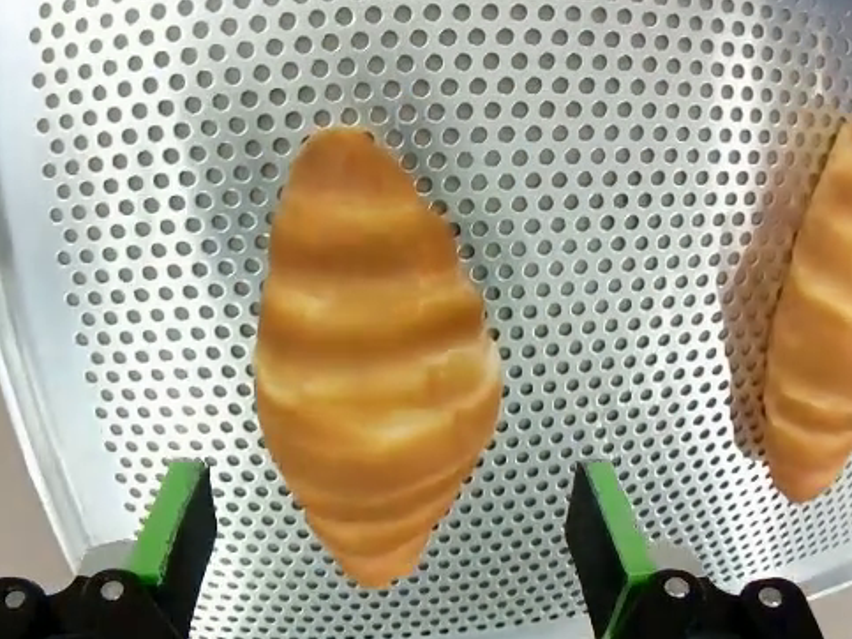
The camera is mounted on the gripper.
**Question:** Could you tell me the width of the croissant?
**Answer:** 6.5 cm

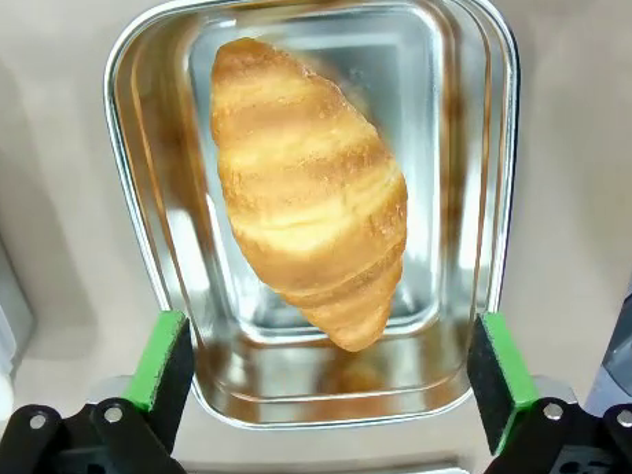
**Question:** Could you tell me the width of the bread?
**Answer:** 6.7 cm

